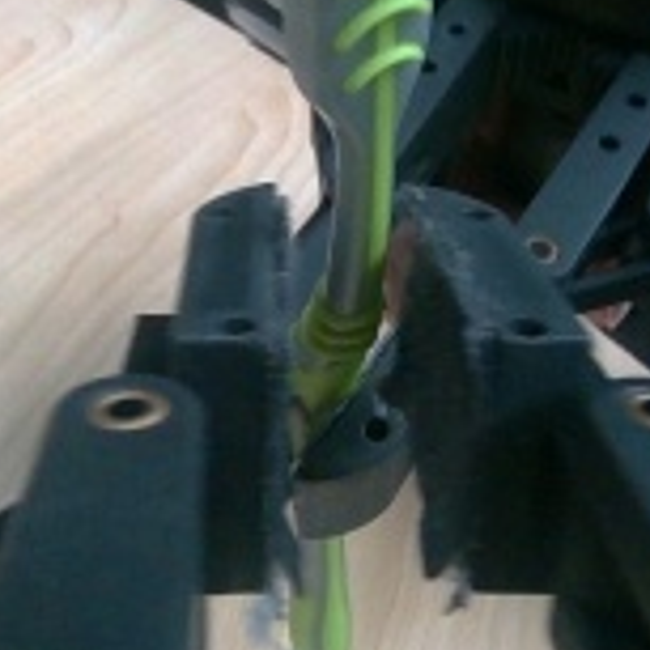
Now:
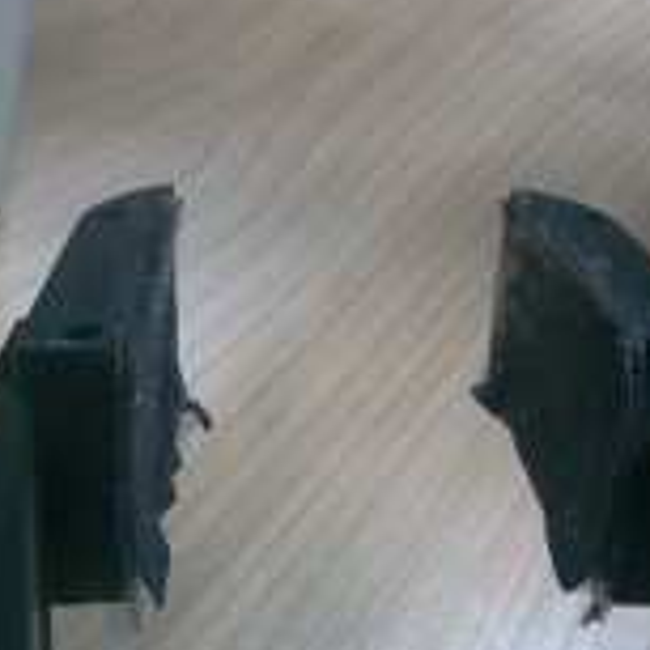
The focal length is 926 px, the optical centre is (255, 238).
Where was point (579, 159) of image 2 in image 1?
hidden
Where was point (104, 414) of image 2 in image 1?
on the gripper
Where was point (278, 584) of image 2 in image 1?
out of view
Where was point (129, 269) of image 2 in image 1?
on the gripper
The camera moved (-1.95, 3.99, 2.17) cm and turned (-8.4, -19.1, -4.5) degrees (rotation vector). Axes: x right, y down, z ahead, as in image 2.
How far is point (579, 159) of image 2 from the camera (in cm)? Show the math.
Same point in image 1: hidden, so can't triangulate
Estimated depth ~ 25.4 cm
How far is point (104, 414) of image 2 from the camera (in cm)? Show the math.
Same point in image 1: it moves with the camera, so can't triangulate
Estimated depth ~ 7.5 cm
